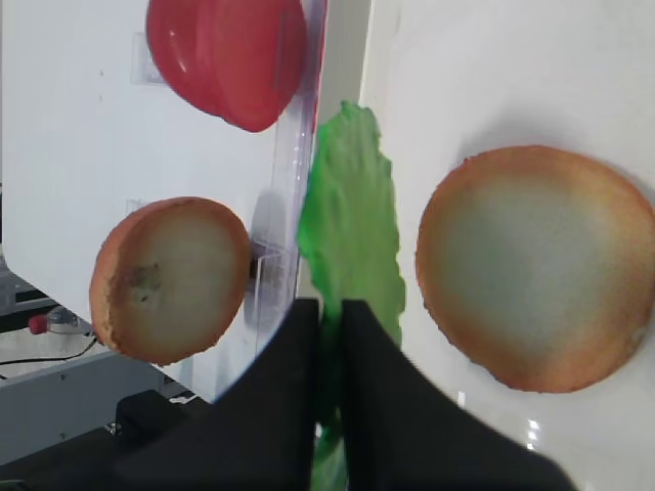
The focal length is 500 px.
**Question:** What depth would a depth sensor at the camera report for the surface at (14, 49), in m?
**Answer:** 0.509 meters.

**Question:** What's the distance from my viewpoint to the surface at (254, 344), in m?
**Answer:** 0.329 meters.

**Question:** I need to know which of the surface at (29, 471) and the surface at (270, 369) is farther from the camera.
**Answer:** The surface at (29, 471).

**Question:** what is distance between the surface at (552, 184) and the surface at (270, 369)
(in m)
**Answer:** 0.150 meters.

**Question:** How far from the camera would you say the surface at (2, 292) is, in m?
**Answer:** 0.997 meters.

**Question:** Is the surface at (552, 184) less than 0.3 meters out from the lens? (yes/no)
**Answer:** Yes.

